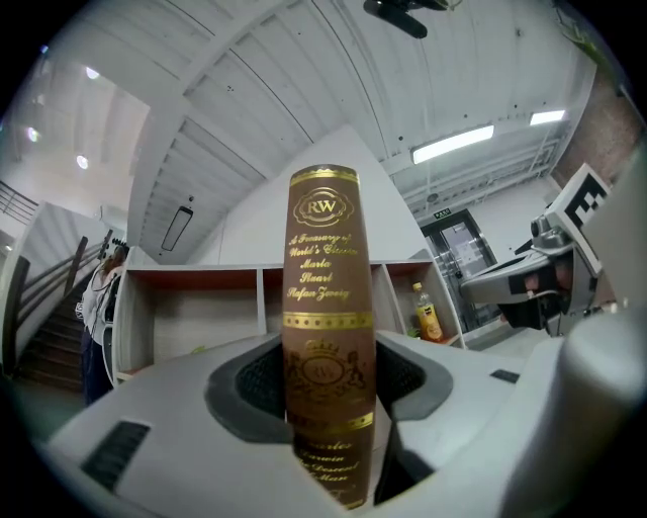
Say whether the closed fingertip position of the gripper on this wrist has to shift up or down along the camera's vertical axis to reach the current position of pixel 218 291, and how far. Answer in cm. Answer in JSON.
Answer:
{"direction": "down", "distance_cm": 3.7}

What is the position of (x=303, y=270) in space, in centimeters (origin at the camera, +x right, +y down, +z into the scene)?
(-1.3, 0.7, 8.5)

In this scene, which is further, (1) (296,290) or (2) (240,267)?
(2) (240,267)

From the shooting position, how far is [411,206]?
2566 millimetres

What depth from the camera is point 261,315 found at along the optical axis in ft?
0.818

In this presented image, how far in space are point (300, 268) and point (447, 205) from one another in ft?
11.581

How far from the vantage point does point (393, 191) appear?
79.7 cm

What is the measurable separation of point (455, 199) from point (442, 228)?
0.654 metres

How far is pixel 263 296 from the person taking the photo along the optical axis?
264mm

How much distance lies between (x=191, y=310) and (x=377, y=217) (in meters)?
0.872

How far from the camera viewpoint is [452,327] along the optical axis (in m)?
0.403

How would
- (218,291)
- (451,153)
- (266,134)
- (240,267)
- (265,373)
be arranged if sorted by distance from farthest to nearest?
1. (451,153)
2. (266,134)
3. (218,291)
4. (240,267)
5. (265,373)

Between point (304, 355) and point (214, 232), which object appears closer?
point (304, 355)

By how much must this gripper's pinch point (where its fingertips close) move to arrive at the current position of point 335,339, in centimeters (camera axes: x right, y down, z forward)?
(-0.4, -1.1, -3.6)

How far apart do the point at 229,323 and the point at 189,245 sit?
313.1 cm

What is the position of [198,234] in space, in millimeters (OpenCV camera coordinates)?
(-2239, -408, 2186)

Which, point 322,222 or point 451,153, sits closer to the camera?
point 322,222

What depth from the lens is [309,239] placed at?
0.289ft

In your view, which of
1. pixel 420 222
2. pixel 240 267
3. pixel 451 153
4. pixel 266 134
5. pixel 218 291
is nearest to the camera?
pixel 240 267

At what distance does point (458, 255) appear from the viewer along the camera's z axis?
98.44 inches

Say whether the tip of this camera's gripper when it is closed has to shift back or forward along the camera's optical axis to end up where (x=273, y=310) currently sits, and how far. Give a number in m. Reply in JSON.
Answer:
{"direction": "forward", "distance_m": 0.269}

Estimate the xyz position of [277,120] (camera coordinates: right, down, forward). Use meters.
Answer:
(-0.482, -1.327, 1.149)

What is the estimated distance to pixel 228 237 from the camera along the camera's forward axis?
1.687 m

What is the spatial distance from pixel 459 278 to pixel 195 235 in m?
4.914

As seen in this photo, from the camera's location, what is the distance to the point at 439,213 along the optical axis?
2320mm

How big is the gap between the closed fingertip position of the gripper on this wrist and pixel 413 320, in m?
0.523
